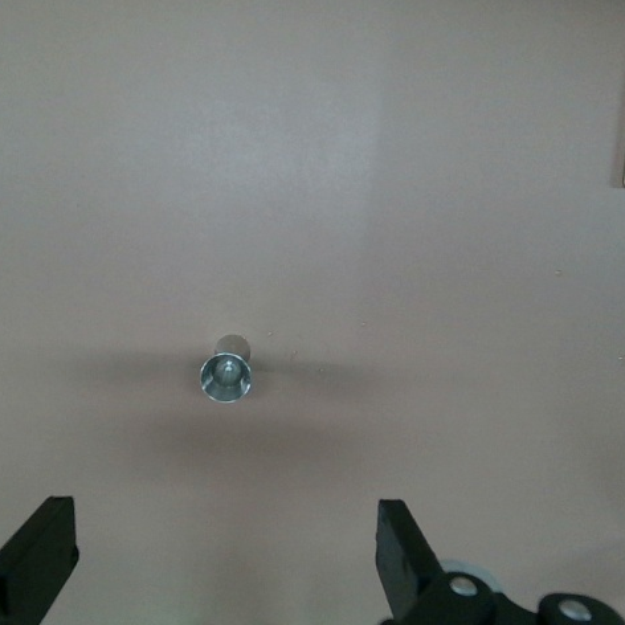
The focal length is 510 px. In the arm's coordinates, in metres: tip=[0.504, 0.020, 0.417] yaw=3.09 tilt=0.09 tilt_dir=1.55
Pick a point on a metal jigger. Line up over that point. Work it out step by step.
Metal jigger: at (227, 371)
Spot straight below the gripper: (252, 302)
Error right in the picture ≈ -0.023 m
Error up in the picture ≈ -0.050 m
Picture right, in the arm's axes = (cos(yaw), sin(yaw)) = (cos(3.09), sin(3.09)) = (-0.999, 0.052)
Picture up, in the arm's axes = (-sin(yaw), cos(yaw)) = (-0.052, -0.999)
Move = error right × picture right + error up × picture up = -0.023 × (-0.999, 0.052) + (-0.050) × (-0.052, -0.999) = (0.026, 0.049) m
Target = tip + move = (0.504, 0.020) + (0.026, 0.049) = (0.530, 0.069) m
Length of the move = √(0.026² + 0.049²) = 0.055 m
Already lined up (within 0.02 m)? 0.055 ≥ 0.02, so no
